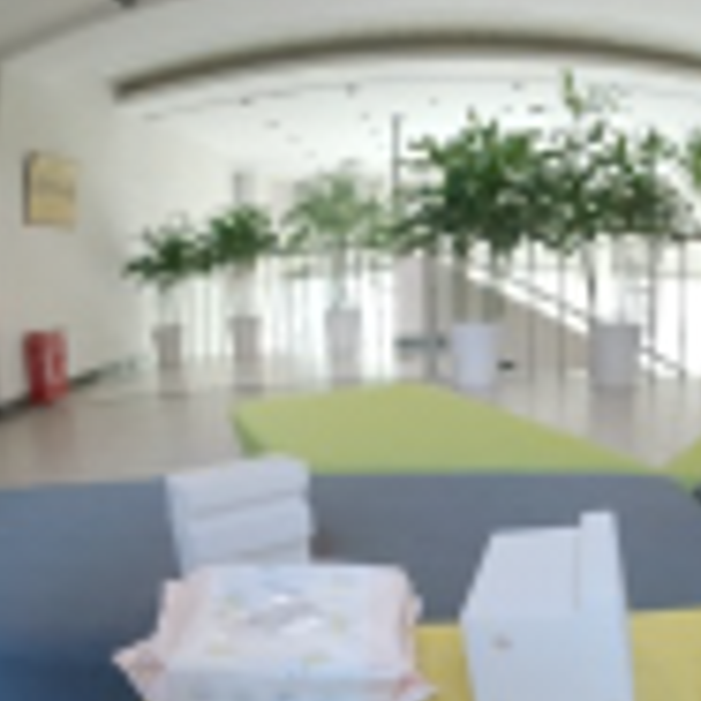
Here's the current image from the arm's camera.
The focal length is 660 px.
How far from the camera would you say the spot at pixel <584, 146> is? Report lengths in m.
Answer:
around 3.840m
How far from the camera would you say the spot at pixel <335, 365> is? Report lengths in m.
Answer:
around 5.311m
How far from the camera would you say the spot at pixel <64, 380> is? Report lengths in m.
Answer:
around 4.903m
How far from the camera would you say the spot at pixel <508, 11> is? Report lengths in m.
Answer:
around 4.887m
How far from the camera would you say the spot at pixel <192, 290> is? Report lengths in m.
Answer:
around 6.219m
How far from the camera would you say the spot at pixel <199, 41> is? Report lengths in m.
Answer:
around 5.200m
